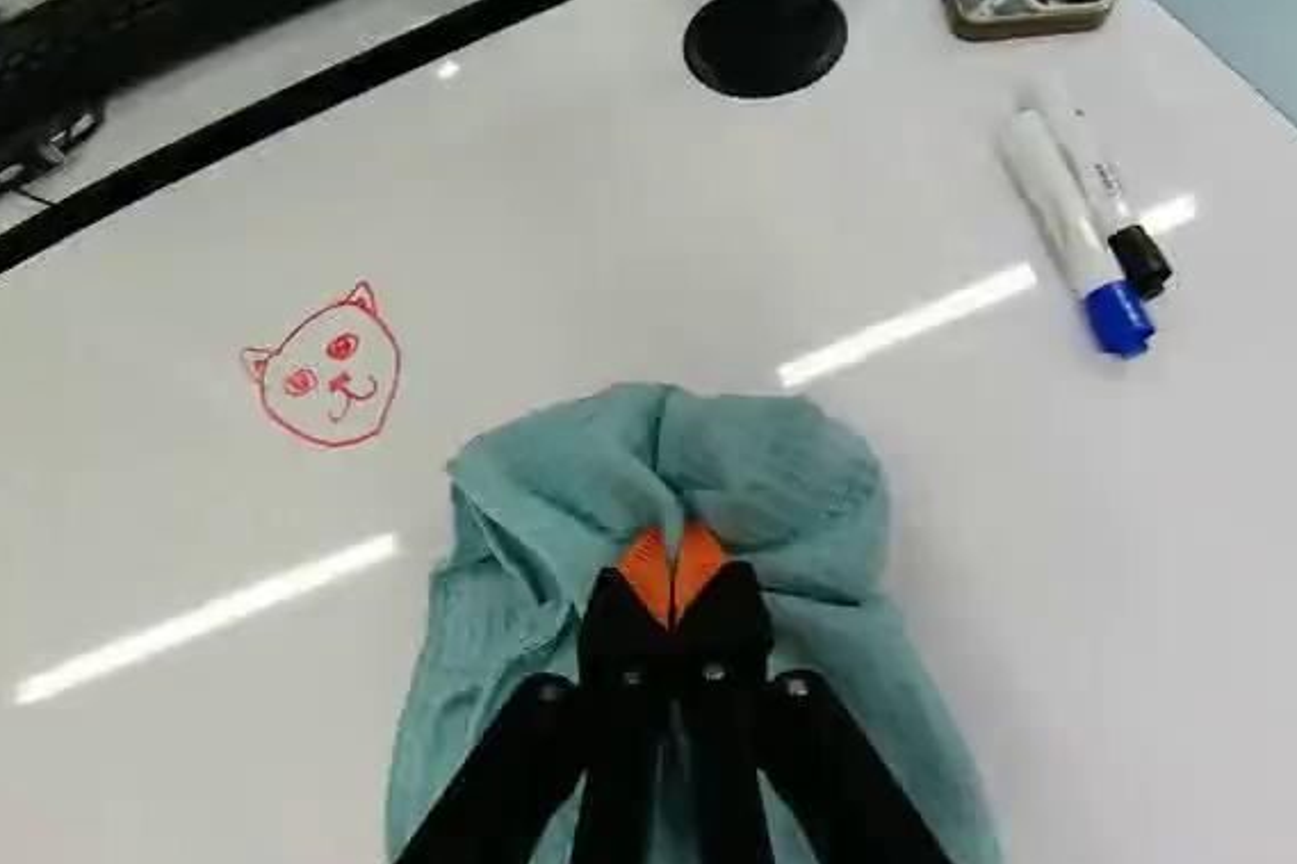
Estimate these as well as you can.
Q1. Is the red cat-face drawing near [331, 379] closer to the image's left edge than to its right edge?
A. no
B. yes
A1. B

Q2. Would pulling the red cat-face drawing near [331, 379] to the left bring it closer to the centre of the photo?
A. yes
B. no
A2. B

